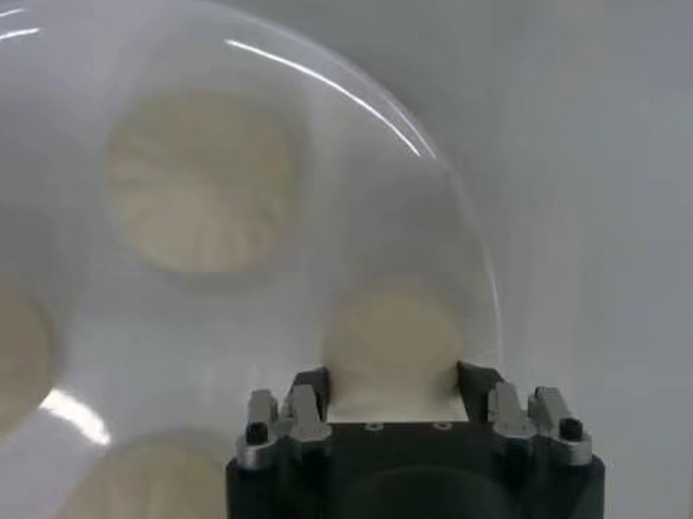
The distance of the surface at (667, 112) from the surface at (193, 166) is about 28cm.
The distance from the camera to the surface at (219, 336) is 25cm.
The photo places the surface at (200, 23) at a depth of 24cm.
